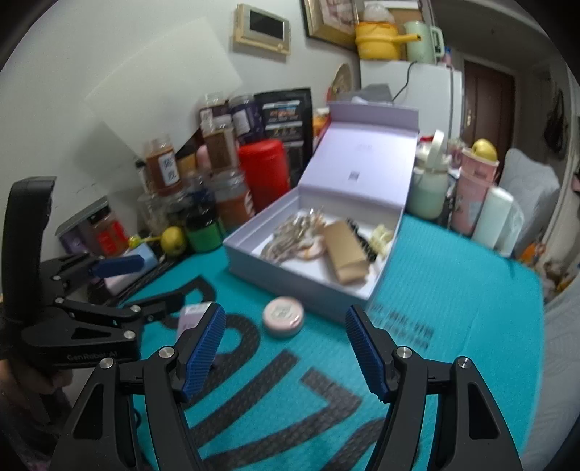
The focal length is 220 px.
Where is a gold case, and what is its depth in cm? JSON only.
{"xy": [344, 252], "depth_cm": 29.9}
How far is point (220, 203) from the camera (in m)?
0.404
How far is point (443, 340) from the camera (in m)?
0.211
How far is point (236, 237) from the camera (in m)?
0.346
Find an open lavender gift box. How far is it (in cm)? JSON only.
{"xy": [290, 279], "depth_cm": 27.4}
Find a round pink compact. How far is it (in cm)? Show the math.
Position in the image: (284, 316)
Opposite edges: (261, 317), (304, 317)
Size in pixels = 304 − 261 = 43 px
Physical size ≈ 5.1 cm
Depth = focal length × physical size / size in pixels = 220 × 5.1 / 43 = 26.1 cm
